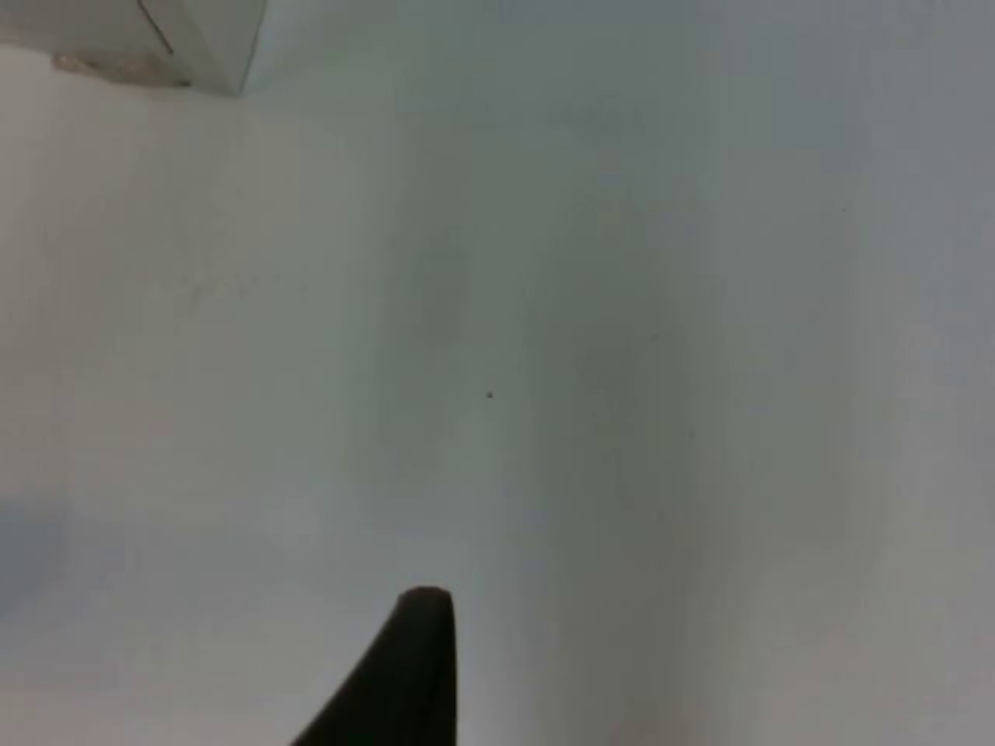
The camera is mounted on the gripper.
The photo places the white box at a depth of 32.6 centimetres.
